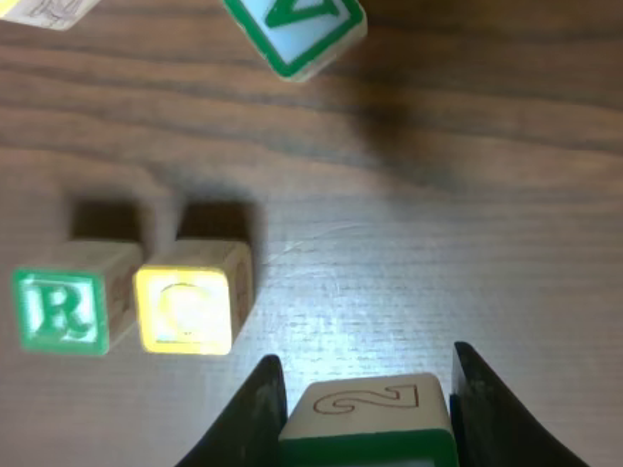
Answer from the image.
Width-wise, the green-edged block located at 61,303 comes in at 0.030 meters.
